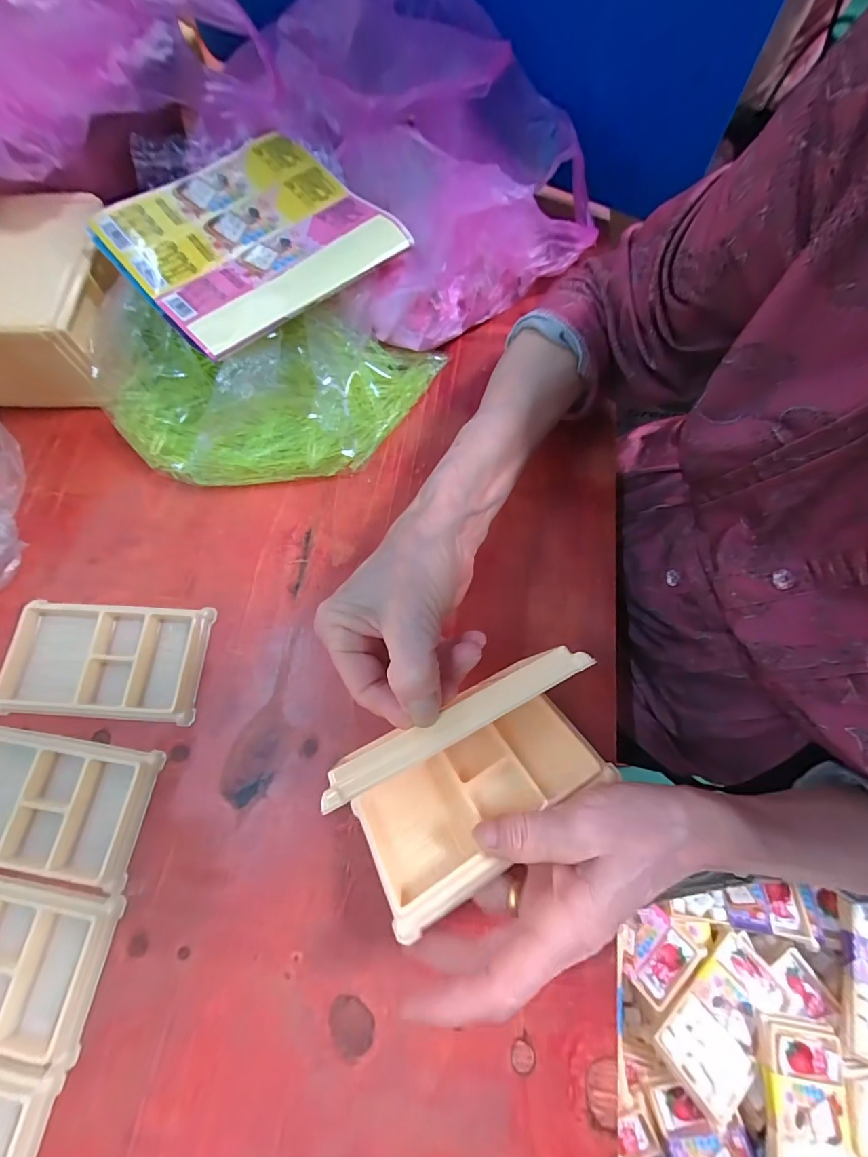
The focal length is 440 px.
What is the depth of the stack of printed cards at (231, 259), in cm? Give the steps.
Endpoints: (91, 222), (411, 245)
Physical size ≈ 23.4 cm
Size in pixels = √((411 - 91)² + (245 - 222)²) = 321 px
Distance from the camera = focal length × physical size / size in pixels = 440 × 23.4 / 321 = 32.1 cm
